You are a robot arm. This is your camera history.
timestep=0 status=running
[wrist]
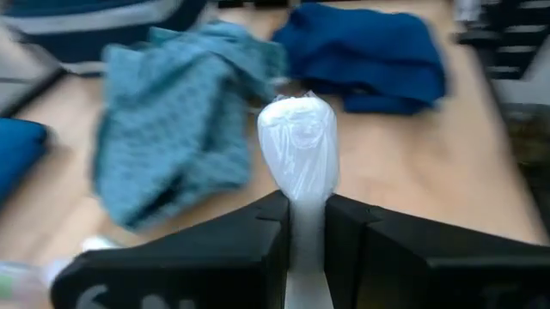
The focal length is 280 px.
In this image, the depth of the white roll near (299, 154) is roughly nine centimetres.
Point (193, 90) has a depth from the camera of twenty-eight centimetres.
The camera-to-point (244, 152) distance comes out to thirty-one centimetres.
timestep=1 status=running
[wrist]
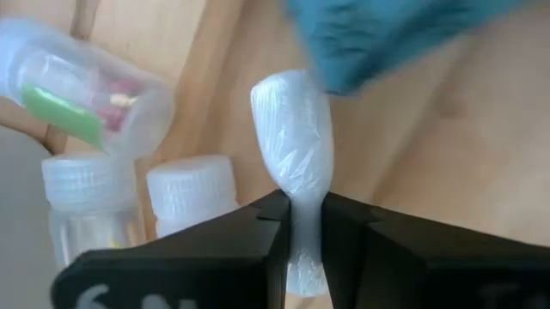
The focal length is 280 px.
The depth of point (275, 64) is eleven centimetres.
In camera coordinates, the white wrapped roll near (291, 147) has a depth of nine centimetres.
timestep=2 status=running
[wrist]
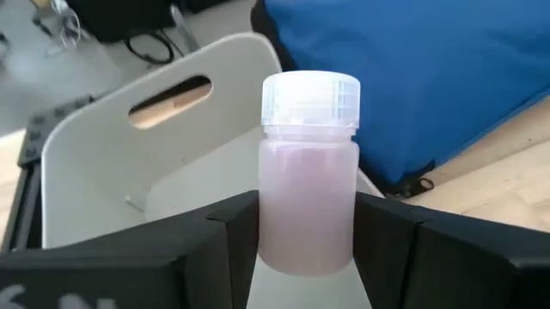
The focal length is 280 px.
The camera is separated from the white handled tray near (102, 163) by eighteen centimetres.
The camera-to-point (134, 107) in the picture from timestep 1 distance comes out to ten centimetres.
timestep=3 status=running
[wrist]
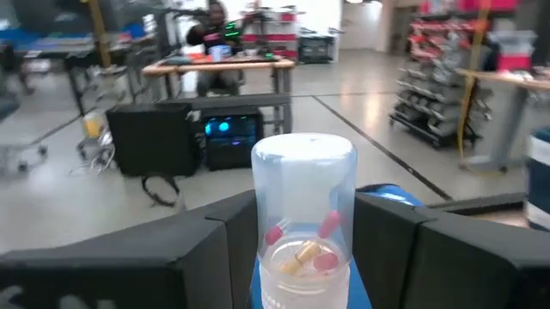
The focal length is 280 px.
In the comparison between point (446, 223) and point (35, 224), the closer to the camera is point (446, 223).
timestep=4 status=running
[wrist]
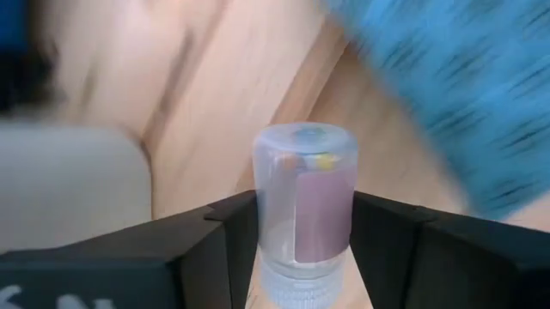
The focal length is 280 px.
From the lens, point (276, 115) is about thirteen centimetres away.
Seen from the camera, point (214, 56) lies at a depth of thirteen centimetres.
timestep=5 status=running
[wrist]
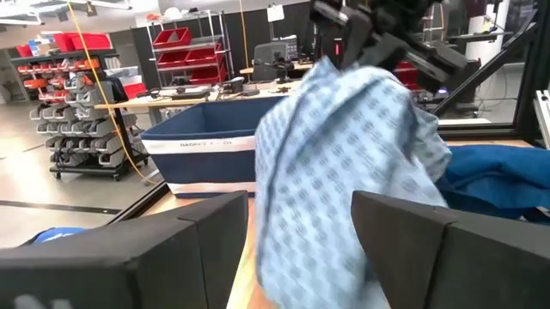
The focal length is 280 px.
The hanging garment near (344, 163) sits twenty-one centimetres from the camera.
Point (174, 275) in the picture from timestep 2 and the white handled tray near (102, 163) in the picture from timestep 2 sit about eighteen centimetres from each other.
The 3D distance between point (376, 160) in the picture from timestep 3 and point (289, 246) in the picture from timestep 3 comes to two hundred thirty-five centimetres.
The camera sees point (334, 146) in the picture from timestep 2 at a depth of nine centimetres.
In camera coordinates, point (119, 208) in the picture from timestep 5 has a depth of two hundred centimetres.
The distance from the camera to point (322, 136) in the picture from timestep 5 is twenty-two centimetres.
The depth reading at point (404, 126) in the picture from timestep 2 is sixteen centimetres.
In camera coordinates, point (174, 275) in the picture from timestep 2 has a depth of four centimetres.
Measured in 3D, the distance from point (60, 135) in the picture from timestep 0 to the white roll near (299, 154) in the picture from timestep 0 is forty-seven centimetres.
